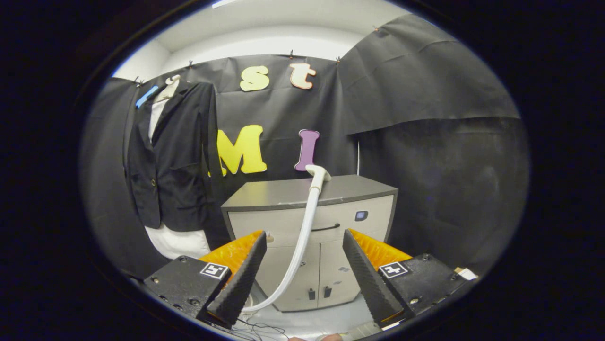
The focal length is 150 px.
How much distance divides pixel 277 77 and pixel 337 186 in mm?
896

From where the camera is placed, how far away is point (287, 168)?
37.20 inches

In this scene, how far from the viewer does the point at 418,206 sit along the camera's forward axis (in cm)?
52.1

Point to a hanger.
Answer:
(168, 90)

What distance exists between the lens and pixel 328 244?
0.426 metres

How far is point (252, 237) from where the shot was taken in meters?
0.124

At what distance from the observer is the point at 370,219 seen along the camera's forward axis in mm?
436

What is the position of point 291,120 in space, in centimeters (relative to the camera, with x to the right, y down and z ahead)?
(-9.7, -37.4, 89.9)

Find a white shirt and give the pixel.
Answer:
(177, 241)

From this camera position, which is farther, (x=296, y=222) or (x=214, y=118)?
(x=214, y=118)

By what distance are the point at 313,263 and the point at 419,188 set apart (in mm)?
543

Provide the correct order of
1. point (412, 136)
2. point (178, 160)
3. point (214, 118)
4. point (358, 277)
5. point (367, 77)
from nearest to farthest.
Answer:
point (358, 277)
point (178, 160)
point (214, 118)
point (412, 136)
point (367, 77)

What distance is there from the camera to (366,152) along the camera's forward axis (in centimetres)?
88.1

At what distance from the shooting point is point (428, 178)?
471 millimetres

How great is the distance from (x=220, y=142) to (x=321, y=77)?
84.9 centimetres

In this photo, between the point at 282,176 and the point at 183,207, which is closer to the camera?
the point at 183,207

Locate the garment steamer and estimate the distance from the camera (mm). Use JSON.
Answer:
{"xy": [317, 174], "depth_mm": 500}

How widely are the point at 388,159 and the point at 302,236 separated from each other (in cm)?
62.6

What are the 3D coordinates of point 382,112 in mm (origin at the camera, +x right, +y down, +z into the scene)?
(355, -326, 602)

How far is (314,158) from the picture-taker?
100.8cm
